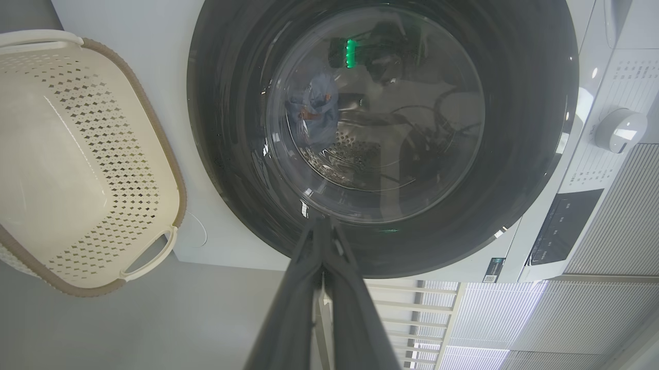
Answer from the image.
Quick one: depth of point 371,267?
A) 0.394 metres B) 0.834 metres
A
